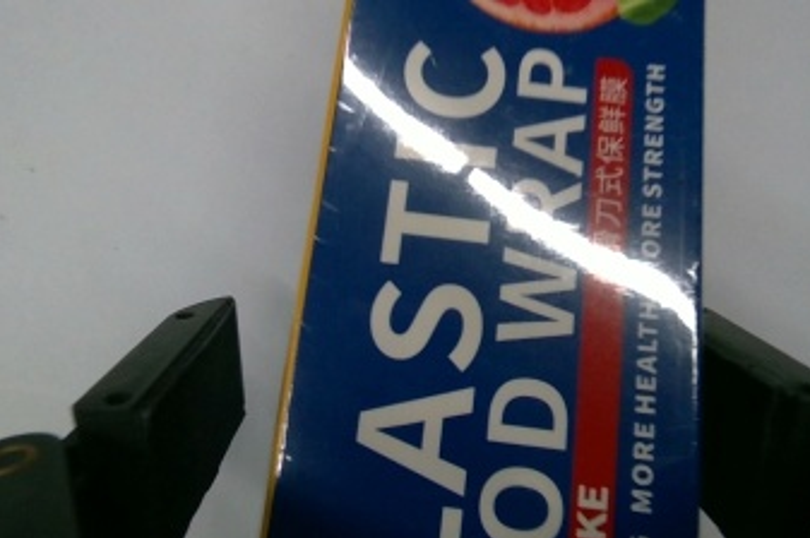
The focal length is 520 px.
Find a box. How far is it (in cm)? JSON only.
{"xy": [486, 450], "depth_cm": 6.4}
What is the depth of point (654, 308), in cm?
6.6
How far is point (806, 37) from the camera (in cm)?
13.7
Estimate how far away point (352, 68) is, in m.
0.07
